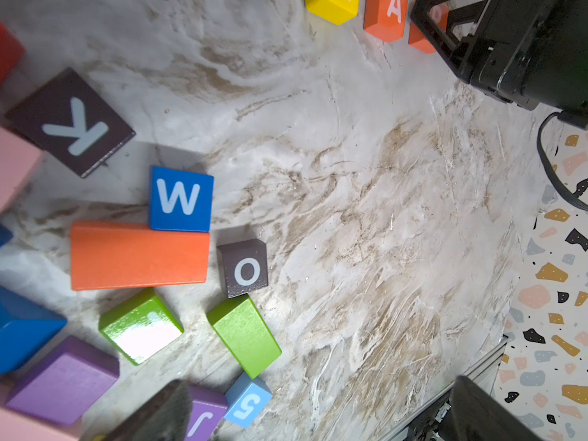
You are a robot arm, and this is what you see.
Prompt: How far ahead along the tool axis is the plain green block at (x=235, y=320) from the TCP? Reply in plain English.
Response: The remaining forward travel before the fingers are even with the plain green block at (x=235, y=320) is 7.3cm.

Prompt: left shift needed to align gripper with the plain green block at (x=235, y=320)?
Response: Yep.

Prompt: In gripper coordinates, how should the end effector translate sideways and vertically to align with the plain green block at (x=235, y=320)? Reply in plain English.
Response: Aligning the claw with the plain green block at (x=235, y=320) in the gripper frame takes 5.7cm to the left and 3.5cm down.

